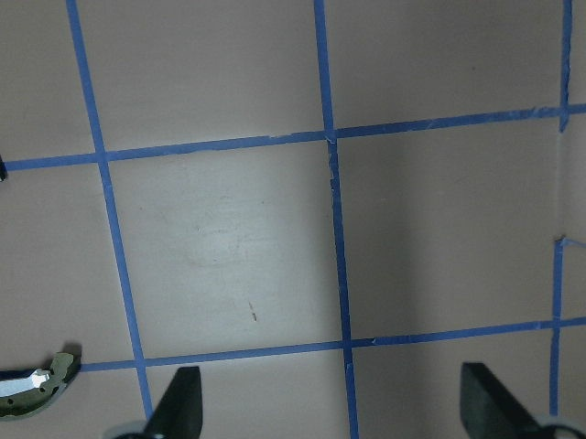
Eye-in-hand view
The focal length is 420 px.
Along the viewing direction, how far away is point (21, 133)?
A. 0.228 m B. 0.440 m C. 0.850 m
B.

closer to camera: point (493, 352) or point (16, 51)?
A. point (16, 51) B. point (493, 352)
A.

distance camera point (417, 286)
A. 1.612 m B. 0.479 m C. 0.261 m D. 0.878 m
B.

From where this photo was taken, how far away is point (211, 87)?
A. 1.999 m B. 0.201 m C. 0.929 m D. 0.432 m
D.

